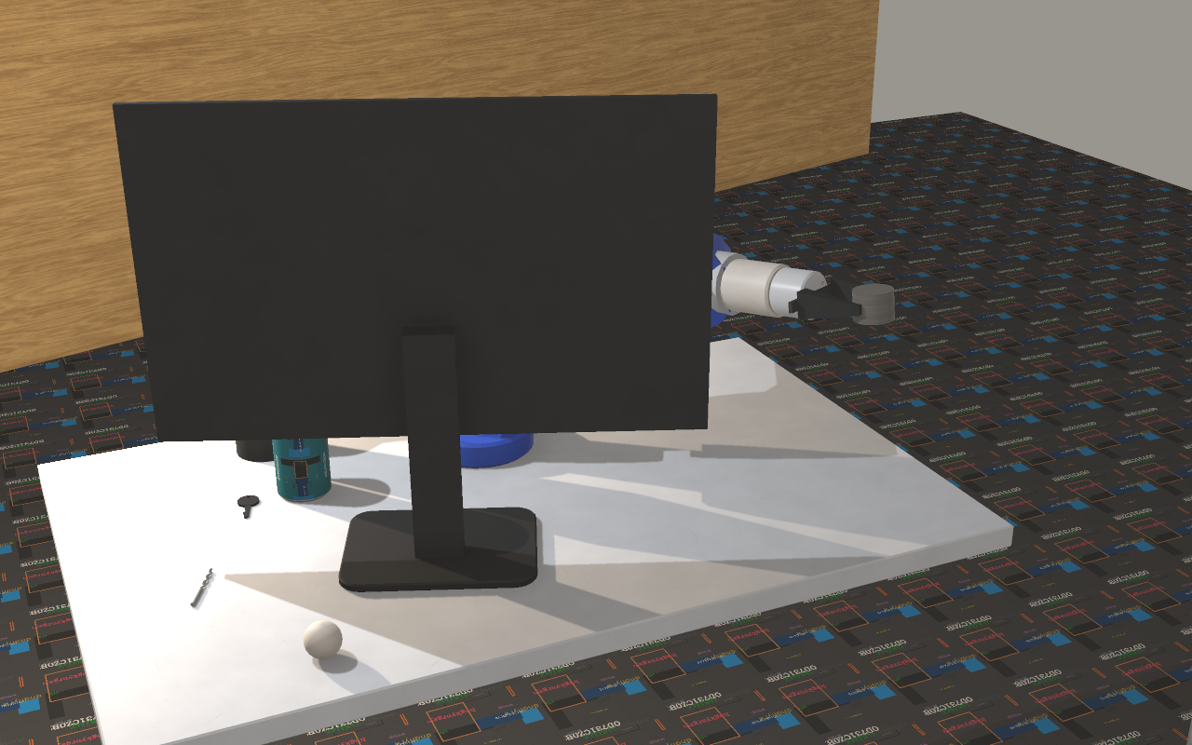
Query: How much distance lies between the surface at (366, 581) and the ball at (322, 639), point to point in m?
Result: approximately 0.15 meters
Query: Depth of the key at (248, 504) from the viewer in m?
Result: approximately 1.78 meters
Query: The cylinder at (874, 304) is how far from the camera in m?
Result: approximately 1.80 meters
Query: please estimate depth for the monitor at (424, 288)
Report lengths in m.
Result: approximately 1.55 meters
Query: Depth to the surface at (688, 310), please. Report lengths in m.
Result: approximately 1.58 meters
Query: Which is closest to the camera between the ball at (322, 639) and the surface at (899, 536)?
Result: the ball at (322, 639)
